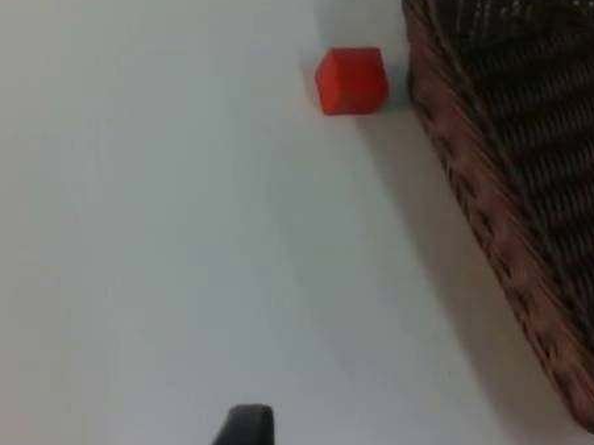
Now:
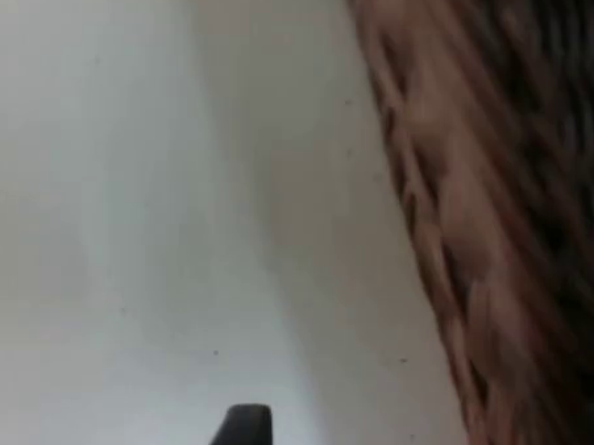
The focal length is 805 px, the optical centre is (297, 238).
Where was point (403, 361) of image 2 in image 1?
[479, 274]
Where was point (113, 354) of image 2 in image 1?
[362, 265]
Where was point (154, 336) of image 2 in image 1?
[375, 259]
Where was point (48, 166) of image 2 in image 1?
[329, 200]
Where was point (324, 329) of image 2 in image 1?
[442, 259]
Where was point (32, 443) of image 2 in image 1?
[338, 295]
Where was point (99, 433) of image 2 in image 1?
[361, 294]
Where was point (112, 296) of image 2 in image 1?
[358, 245]
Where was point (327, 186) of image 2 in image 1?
[432, 205]
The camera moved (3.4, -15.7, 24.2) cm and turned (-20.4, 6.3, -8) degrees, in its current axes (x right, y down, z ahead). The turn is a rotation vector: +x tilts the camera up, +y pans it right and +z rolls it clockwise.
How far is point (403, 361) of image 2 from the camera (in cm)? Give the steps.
Same point in image 1: (479, 274)
Lens distortion: small
Without the rotation = (479, 274) rotated by (20.4, -6.3, 8) degrees = (407, 2)
Disparity in y = 2 − 361 = -359 px
Pixels from centre = 2 − 238 = -236 px
Depth = (focal length × move down − pixels from centre × move ahead) / disparity = (805 × (-15.7) − (-236) × 24.2) / (-359) = (-12638.5 − (-5711.2)) / (-359) = -6927.3 / (-359) = 19.3 cm
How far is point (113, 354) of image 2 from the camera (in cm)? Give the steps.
Same point in image 1: (362, 265)
Lens distortion: small
Without the rotation = (362, 265) rotated by (20.4, -6.3, 8) degrees = (290, -27)
Disparity in y = -27 − 354 = -381 px
Pixels from centre = -27 − 238 = -265 px
Depth = (focal length × move down − pixels from centre × move ahead) / disparity = (805 × (-15.7) − (-265) × 24.2) / (-381) = (-12638.5 − (-6413)) / (-381) = -6225.5 / (-381) = 16.3 cm
